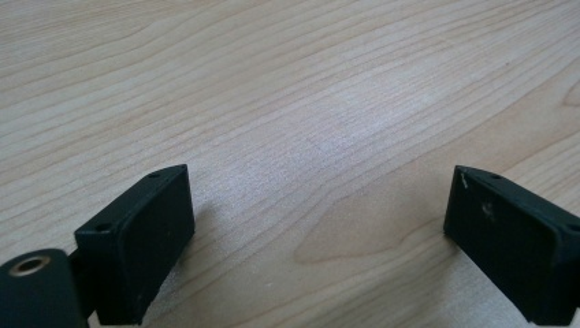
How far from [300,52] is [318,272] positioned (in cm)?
9.6

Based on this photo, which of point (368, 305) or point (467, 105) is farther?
point (467, 105)

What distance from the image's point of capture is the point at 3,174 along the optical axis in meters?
0.109

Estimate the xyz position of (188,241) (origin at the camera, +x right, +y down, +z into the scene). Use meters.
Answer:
(-0.033, 0.025, 0.097)

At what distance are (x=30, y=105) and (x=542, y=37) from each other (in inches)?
9.19

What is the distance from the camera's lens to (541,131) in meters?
0.120

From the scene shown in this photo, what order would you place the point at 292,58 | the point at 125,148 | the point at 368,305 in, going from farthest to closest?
the point at 292,58, the point at 125,148, the point at 368,305

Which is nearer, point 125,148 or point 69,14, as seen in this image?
point 125,148

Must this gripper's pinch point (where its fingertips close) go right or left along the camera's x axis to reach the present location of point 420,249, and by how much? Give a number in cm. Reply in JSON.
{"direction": "right", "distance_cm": 3.4}

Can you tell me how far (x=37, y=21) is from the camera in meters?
0.144

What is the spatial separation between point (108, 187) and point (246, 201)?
5.1cm

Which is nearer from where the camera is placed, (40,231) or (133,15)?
(40,231)

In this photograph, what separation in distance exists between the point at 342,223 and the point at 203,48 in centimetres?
10.0

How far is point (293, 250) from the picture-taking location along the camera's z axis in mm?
98

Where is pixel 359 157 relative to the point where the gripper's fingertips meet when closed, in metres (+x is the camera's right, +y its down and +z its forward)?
(0.017, -0.010, 0.000)

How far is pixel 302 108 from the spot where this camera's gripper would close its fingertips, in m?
0.032

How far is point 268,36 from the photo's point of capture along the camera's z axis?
0.141 meters

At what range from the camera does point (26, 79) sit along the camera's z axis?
0.128m

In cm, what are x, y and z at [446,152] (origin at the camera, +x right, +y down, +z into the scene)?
(6.1, -0.5, 11.5)

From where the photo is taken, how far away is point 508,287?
6.9 cm

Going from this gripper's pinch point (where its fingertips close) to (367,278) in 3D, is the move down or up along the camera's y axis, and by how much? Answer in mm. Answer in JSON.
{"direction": "down", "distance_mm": 29}

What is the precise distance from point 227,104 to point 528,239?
10.6 cm

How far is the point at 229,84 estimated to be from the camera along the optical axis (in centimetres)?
12.8

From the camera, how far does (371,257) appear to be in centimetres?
9.8

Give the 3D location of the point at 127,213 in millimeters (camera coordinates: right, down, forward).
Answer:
(-34, 10, 62)

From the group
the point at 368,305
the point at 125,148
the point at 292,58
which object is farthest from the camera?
the point at 292,58

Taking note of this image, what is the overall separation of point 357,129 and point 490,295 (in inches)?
2.81
